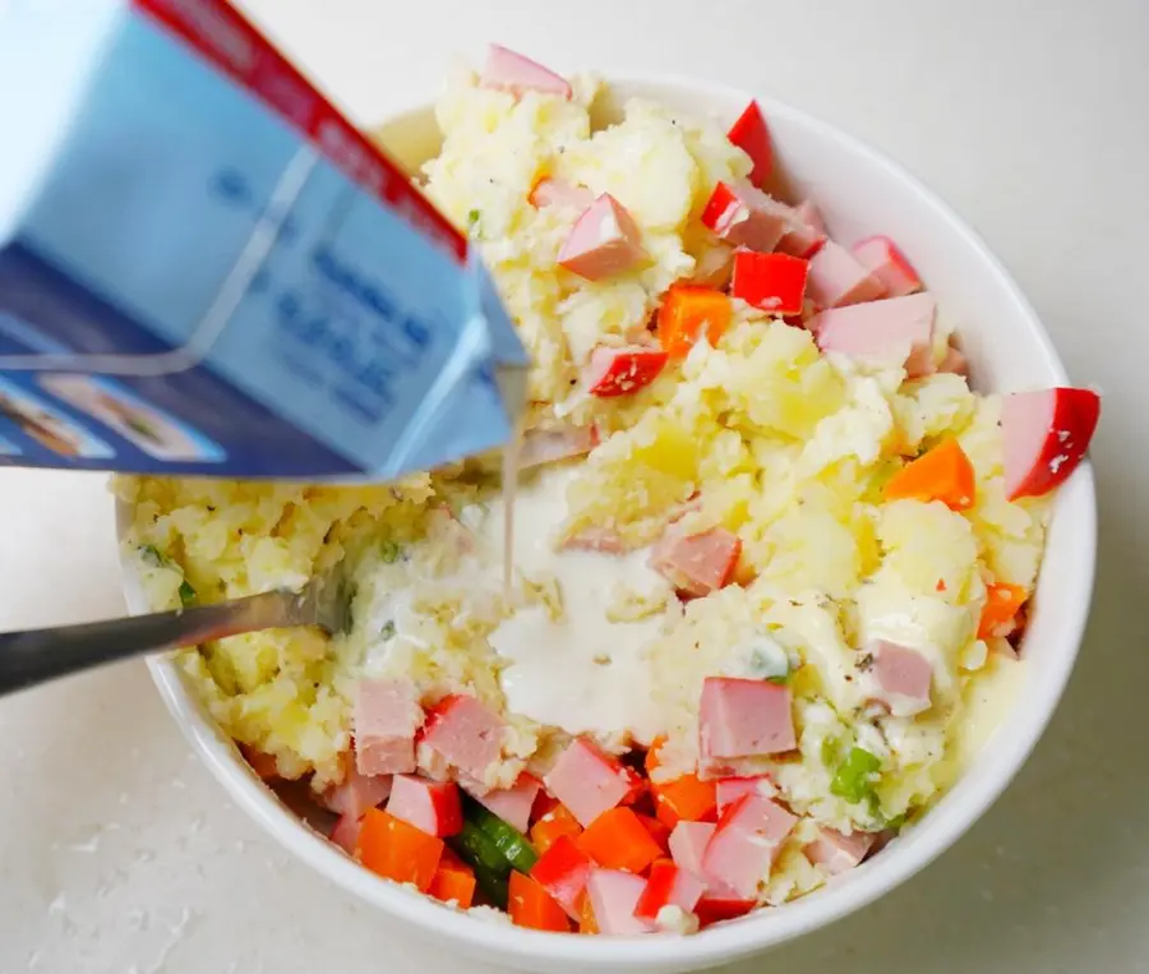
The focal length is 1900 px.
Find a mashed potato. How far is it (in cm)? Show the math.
Location: (642, 471)
Edge pixels: (119, 484), (1038, 548)
Apparent span = √((1038 - 119)² + (548 - 484)²) = 921 px
True span ≈ 16.4 cm
Distance from the camera = focal length · true span / apparent span = 1900 · 16.4 / 921 = 33.8 cm
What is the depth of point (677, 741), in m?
0.331
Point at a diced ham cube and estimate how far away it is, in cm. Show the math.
Location: (881, 332)
Edge pixels: (807, 326), (932, 335)
Apparent span = √((932 - 807)² + (335 - 326)²) = 125 px
True span ≈ 2.3 cm
Distance from the camera = focal length · true span / apparent span = 1900 · 2.3 / 125 = 35.0 cm
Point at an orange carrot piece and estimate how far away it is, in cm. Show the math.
Location: (936, 478)
Edge pixels: (886, 484), (973, 472)
Apparent span = √((973 - 886)² + (484 - 472)²) = 88 px
True span ≈ 1.5 cm
Distance from the camera = focal length · true span / apparent span = 1900 · 1.5 / 88 = 32.4 cm
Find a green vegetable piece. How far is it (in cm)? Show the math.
Location: (483, 862)
Edge pixels: (464, 822), (506, 908)
Apparent span = √((506 - 464)² + (908 - 822)²) = 96 px
True span ≈ 1.7 cm
Distance from the camera = focal length · true span / apparent span = 1900 · 1.7 / 96 = 33.6 cm
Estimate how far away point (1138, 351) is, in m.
0.403
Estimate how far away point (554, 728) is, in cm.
33.4
